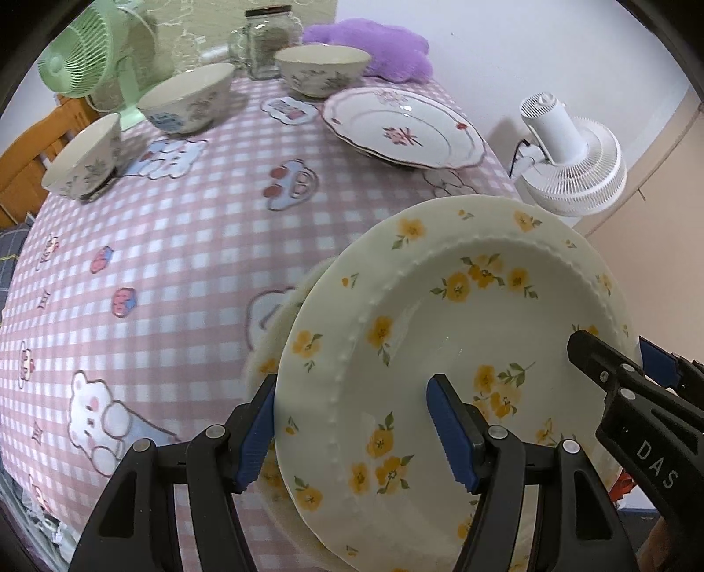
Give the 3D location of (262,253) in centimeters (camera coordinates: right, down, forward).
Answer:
(-6.7, -3.9, 18.5)

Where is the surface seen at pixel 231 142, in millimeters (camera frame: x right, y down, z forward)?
(-133, -178, 231)

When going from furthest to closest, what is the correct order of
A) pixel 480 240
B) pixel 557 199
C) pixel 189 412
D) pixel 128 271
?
pixel 557 199 → pixel 128 271 → pixel 189 412 → pixel 480 240

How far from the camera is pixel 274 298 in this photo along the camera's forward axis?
174 mm

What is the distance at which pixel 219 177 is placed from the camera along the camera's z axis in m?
0.21

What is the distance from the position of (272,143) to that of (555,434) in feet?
1.10

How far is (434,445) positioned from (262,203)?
20.9cm

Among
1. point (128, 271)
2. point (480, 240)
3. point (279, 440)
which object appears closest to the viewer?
point (279, 440)

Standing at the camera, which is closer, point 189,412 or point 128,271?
point 189,412

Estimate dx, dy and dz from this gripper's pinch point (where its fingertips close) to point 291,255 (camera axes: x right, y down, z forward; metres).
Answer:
(-0.045, -0.072, 0.056)

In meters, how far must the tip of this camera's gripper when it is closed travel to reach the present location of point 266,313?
0.07

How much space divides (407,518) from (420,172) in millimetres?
275

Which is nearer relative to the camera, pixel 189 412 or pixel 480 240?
pixel 480 240

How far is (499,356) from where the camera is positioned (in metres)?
0.12

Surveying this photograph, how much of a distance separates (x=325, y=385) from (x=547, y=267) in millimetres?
122

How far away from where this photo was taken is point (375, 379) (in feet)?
0.37

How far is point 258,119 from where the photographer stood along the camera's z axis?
25.2 cm

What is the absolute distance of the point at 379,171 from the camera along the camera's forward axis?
0.23 meters

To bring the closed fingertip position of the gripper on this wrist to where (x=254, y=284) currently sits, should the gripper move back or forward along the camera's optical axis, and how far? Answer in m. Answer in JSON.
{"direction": "forward", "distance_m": 0.045}

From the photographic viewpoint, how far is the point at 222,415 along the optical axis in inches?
5.59

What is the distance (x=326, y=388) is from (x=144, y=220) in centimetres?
23.2

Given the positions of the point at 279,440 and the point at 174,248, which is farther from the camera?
the point at 174,248

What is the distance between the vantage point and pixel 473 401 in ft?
0.39

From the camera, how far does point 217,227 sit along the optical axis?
0.19 m

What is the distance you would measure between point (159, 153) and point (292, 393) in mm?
325

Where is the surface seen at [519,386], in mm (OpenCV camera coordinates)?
(87, 42, 119)

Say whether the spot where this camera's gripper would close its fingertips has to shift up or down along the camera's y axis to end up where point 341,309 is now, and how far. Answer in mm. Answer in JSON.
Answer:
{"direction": "up", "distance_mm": 34}
